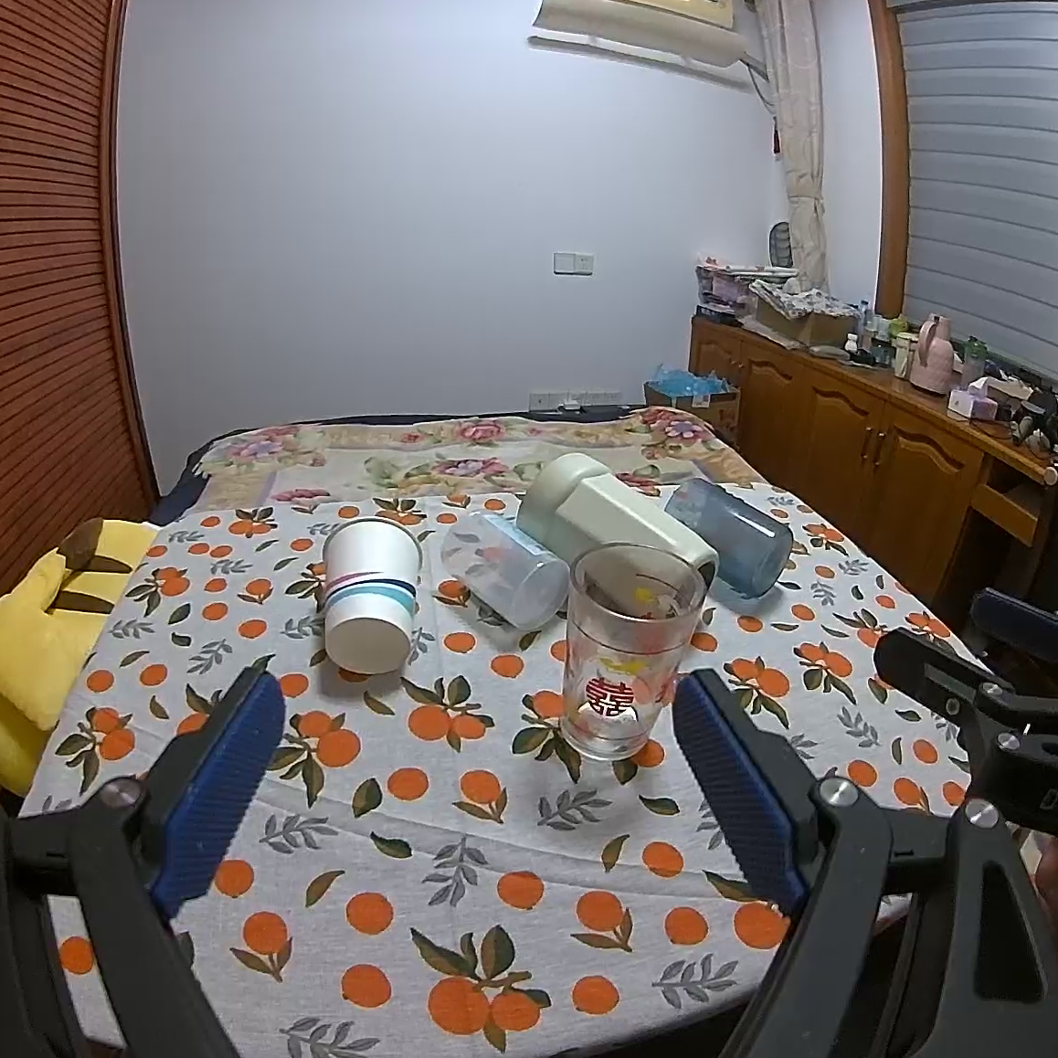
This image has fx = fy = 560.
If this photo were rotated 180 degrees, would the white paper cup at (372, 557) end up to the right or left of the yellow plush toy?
Left
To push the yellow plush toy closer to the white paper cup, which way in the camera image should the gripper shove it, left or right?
Right
